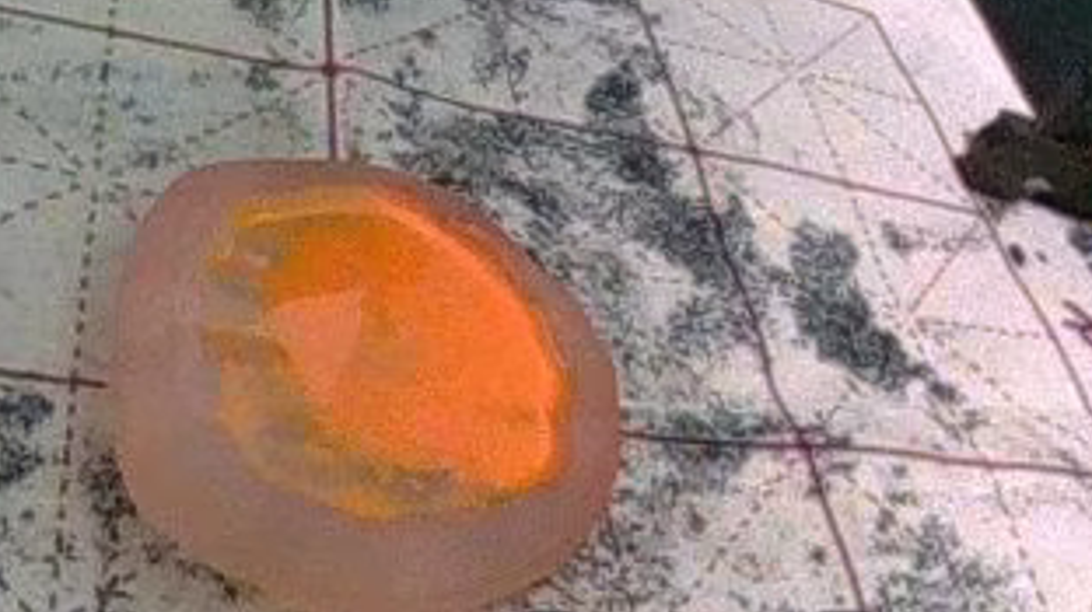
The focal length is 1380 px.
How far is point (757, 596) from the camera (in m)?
0.266
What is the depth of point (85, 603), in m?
0.209
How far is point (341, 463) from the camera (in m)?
0.229
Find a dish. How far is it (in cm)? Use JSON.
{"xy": [187, 526], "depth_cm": 21.6}
